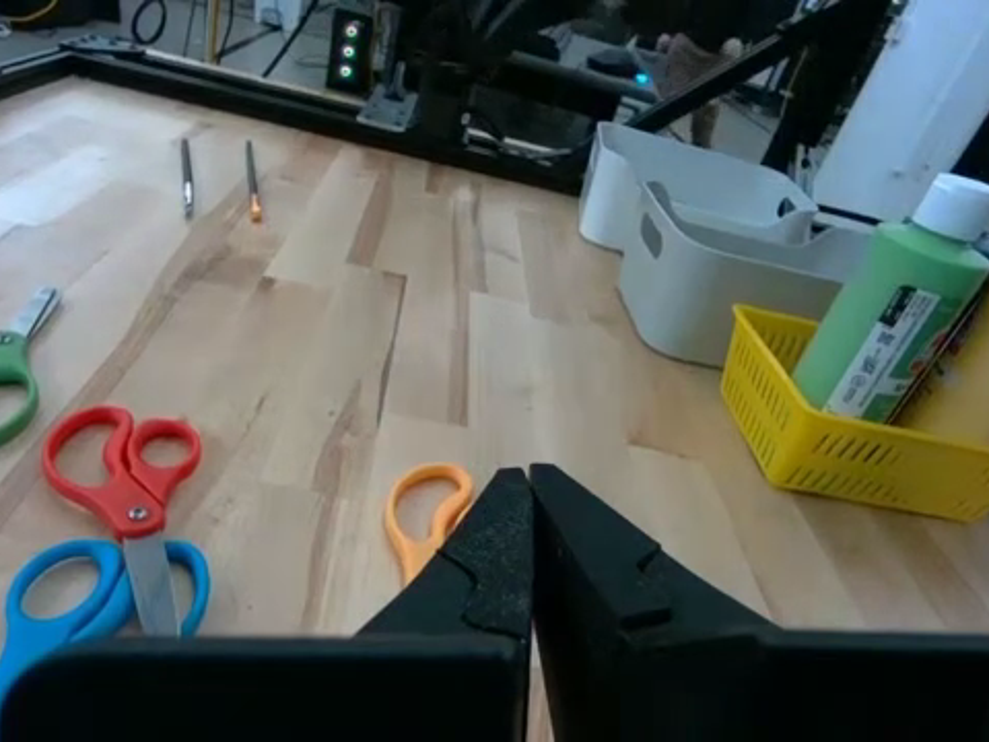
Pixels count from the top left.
In a mirror-image copy of the picture, is the green bottle at pixel [905, 295] farther right than the orange scissors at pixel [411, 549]?
=> no
When swapping the green bottle at pixel [905, 295] and the orange scissors, which object travels toward the right of the frame: the orange scissors or the green bottle at pixel [905, 295]?
=> the orange scissors
Which side should I shove the yellow tray at pixel [837, 456] from, left or right, so it slides out of the frame across the more distant side edge?
=> right
